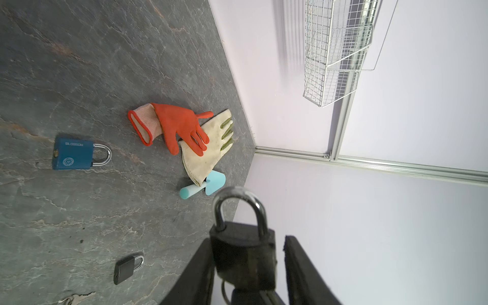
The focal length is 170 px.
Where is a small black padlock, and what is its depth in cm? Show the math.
Pixel: (126, 268)
Edge pixels: (122, 258), (133, 274)
Size in pixels = sqrt((133 - 122)**2 + (274 - 258)**2) = 19 px
Physical size ~ 3.5 cm
Depth = focal length * physical size / size in pixels = 170 * 3.5 / 19 = 31.3 cm
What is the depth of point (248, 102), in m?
0.732
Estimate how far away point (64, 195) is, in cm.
22.7
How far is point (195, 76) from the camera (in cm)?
43.2
